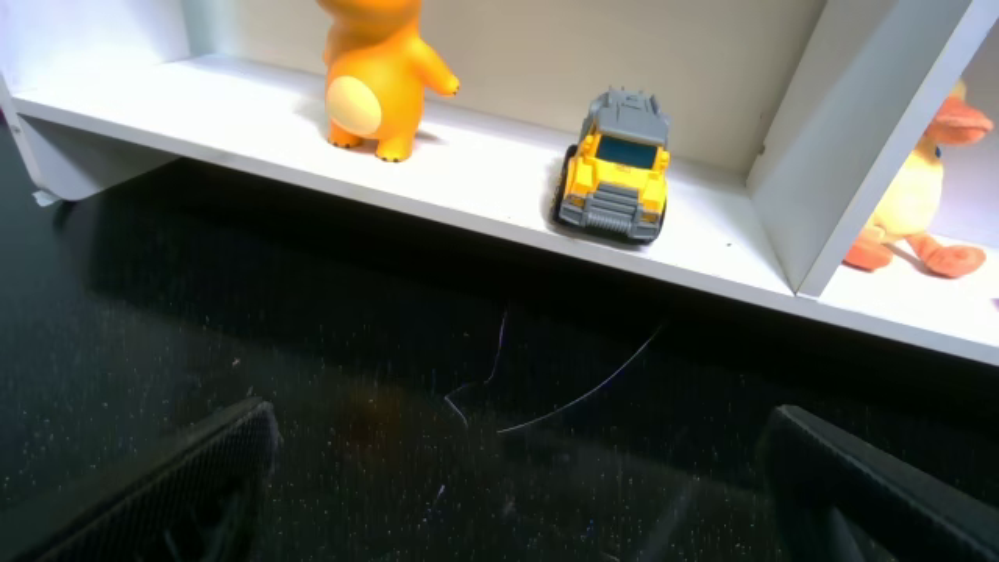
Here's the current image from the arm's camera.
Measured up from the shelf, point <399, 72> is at six centimetres.
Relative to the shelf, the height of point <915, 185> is five centimetres.
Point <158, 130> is zero centimetres above the shelf.
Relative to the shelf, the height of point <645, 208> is three centimetres.
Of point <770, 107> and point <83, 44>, point <770, 107> is higher.
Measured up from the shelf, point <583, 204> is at three centimetres.
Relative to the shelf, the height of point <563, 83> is four centimetres.
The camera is fifteen centimetres above the shelf.
